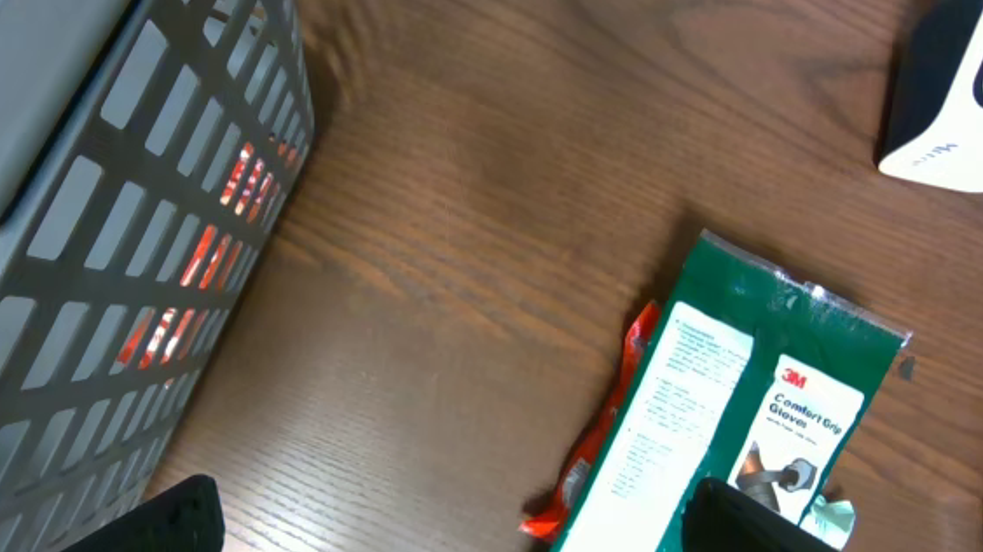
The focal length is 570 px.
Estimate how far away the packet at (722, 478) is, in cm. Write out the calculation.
Actual span: about 12.4 cm
Edges: (615, 427), (802, 517)
Apparent span = sqrt((802 - 615)^2 + (517 - 427)^2) = 208 px
Distance = focal length * actual span / apparent span = 570 * 12.4 / 208 = 34.0 cm
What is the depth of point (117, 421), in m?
0.231
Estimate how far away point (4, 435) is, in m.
0.157
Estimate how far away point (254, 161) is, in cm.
24.2
